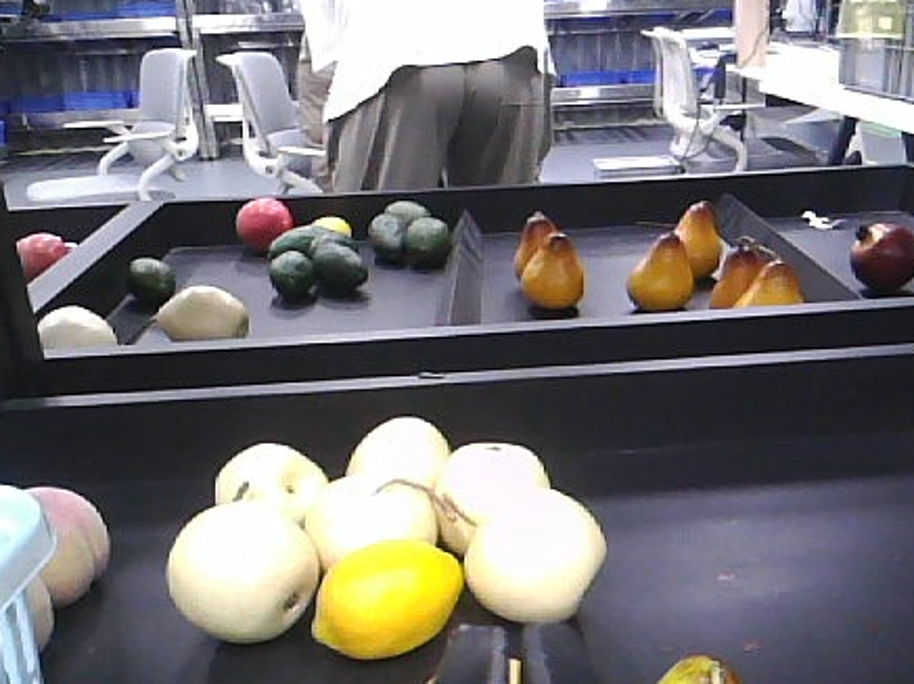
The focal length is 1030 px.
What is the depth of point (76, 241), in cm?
155.9
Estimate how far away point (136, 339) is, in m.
1.20
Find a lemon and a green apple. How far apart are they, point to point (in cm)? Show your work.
Lemon: pixel (387, 597), depth ≈ 58.2 cm
Green apple: pixel (243, 565), depth ≈ 59.4 cm
Difference in the image plane ≈ 8.5 cm
Depth difference = 59.4 − 58.2 = 1.2 cm
Total distance = √(difference in the image plane² + depth difference²) = √(8.5² + 1.2²) = 8.6 cm
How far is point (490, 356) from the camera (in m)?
0.94
